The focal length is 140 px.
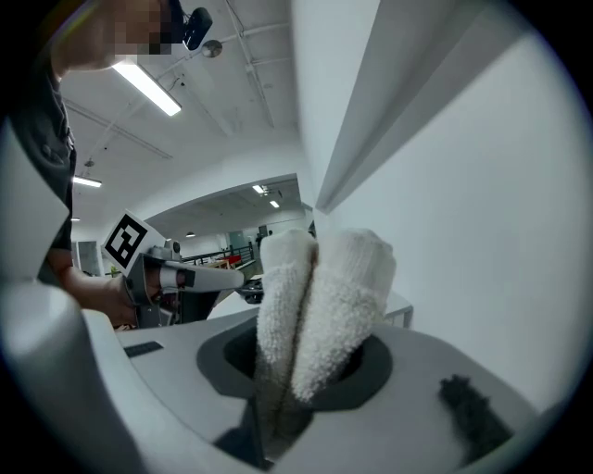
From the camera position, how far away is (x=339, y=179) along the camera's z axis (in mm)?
1034

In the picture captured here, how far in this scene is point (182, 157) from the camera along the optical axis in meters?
2.28

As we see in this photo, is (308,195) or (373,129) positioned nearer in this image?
(373,129)

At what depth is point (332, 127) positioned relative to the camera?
0.53 meters

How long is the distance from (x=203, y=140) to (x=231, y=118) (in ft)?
2.72

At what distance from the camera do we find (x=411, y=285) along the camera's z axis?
0.45 m

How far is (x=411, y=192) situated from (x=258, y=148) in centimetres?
260.4

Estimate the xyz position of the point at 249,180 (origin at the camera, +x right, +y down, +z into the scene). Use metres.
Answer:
(-0.840, -0.994, 2.215)

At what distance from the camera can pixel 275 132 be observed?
2.20m

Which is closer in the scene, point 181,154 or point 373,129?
point 373,129

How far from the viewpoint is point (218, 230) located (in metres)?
5.57

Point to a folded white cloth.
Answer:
[320,306]

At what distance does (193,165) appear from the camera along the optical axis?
228.3cm

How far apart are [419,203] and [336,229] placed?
122.3 centimetres

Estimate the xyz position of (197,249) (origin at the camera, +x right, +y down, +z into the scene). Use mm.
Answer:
(-4652, 481, 5620)

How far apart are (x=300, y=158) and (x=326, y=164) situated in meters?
1.64

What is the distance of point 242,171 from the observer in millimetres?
2225

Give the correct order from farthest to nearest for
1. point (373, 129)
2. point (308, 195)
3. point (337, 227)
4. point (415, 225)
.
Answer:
1. point (308, 195)
2. point (337, 227)
3. point (373, 129)
4. point (415, 225)
